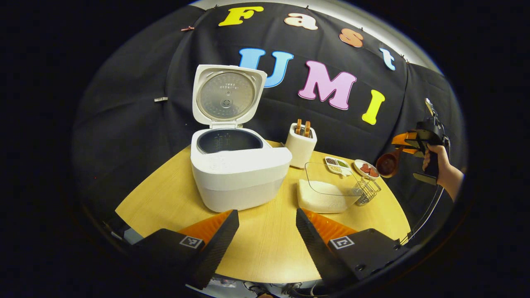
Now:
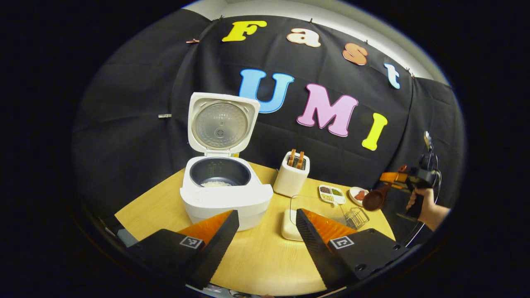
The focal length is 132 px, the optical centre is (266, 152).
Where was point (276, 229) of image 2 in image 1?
[292, 203]
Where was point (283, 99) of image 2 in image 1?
[284, 75]
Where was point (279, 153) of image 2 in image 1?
[282, 127]
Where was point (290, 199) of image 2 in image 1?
[300, 170]
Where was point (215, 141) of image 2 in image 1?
[221, 111]
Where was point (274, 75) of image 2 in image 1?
[273, 53]
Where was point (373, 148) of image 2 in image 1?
[373, 122]
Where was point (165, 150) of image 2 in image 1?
[162, 135]
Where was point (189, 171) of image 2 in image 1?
[196, 143]
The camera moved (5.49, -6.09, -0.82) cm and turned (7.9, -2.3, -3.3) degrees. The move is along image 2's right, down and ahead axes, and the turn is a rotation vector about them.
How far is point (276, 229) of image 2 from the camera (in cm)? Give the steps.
Same point in image 1: (292, 203)
Lens distortion: too large to triangulate
Depth: about 37.7 cm
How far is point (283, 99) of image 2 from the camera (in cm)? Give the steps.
Same point in image 1: (284, 75)
Lens distortion: too large to triangulate
Depth: about 68.4 cm
